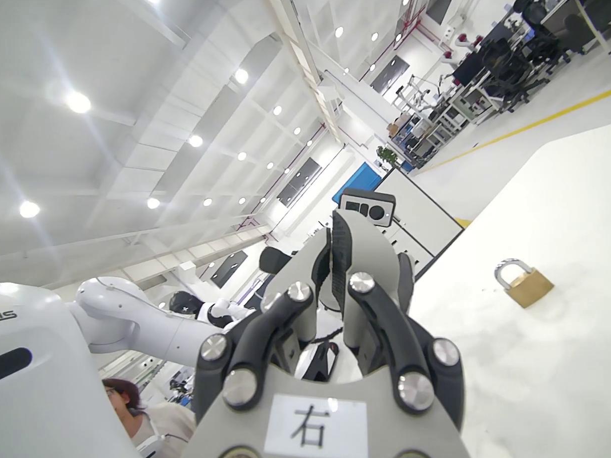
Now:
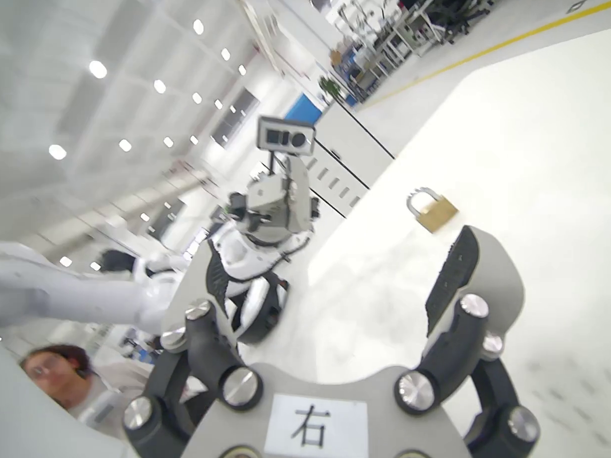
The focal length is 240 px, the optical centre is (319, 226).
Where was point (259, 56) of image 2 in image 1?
[324, 131]
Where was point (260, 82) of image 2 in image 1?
[323, 152]
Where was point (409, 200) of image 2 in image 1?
[498, 271]
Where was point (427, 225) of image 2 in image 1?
[519, 299]
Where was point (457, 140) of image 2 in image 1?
[540, 211]
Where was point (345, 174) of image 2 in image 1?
[405, 237]
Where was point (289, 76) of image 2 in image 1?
[349, 147]
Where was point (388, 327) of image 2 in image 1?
[480, 407]
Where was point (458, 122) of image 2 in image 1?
[538, 194]
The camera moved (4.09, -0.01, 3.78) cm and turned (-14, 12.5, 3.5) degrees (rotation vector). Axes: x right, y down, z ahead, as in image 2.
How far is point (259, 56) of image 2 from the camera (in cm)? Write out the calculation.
Same point in image 1: (324, 131)
Lens distortion: too large to triangulate
Depth ≈ 561.3 cm
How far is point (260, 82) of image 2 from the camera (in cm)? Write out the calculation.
Same point in image 1: (323, 152)
Lens distortion: small
With the camera's turn undone = (323, 152) rotated by (14, -12.5, -3.5) degrees = (260, 80)
Parallax in y = 80 − 82 = -2 px, too small to triangulate
Depth ≈ 574.9 cm
